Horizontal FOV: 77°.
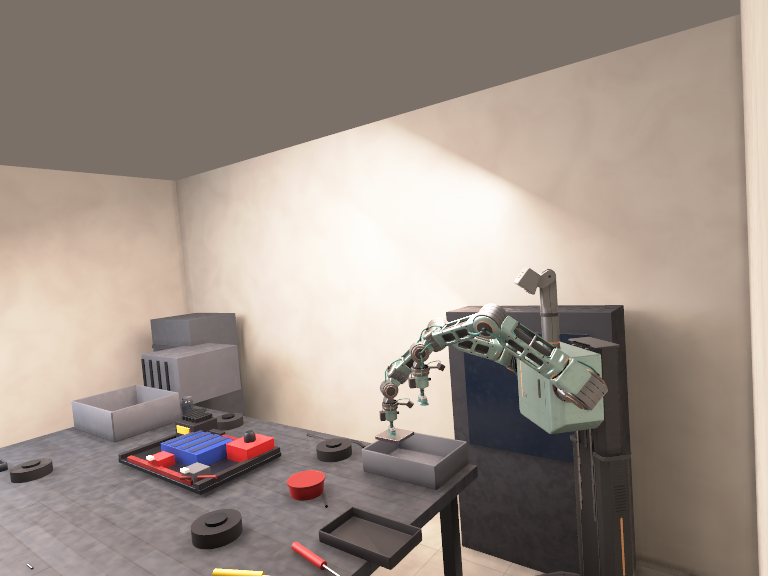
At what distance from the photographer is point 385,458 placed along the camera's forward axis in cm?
205.0

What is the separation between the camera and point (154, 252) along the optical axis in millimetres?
4590

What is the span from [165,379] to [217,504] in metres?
1.813

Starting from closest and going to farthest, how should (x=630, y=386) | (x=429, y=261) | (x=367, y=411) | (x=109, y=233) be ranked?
(x=630, y=386), (x=429, y=261), (x=367, y=411), (x=109, y=233)

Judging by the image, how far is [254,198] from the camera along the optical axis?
13.428 ft

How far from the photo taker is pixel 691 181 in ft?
7.349

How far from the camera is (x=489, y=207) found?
111.94 inches

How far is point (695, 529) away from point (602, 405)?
52.69 inches

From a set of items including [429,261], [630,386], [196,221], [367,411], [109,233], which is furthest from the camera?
[196,221]

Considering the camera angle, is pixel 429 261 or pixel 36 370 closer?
pixel 429 261

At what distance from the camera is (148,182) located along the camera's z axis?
4.561 meters

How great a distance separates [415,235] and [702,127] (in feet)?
5.325

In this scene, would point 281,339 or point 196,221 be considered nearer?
point 281,339

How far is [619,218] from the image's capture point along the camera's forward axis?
7.989ft

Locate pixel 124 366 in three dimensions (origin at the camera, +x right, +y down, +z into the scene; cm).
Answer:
(-233.3, 70.6, 434.2)

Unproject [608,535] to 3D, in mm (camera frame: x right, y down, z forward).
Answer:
(797, 879, 1715)

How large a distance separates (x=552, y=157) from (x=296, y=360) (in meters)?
2.489

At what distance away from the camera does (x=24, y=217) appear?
3.768 metres

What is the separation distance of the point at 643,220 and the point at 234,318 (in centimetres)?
323.5

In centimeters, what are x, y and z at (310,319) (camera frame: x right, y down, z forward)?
(-58.2, 24.9, 382.5)

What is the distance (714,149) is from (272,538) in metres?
2.446

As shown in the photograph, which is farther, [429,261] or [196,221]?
[196,221]

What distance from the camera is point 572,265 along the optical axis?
2.593 metres
